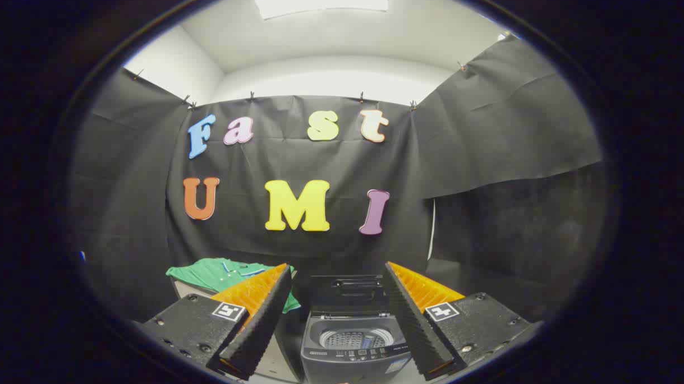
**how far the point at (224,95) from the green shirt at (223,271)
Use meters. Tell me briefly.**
Around 1.569 m.

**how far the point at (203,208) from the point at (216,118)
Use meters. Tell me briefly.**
Around 0.770 m.

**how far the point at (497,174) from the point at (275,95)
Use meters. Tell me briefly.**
Around 1.452 m.

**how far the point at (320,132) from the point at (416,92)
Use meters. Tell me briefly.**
Around 0.921 m.

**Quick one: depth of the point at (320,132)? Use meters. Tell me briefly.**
Roughly 1.084 m.

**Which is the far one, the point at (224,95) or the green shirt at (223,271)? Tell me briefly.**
The point at (224,95), I'd say.

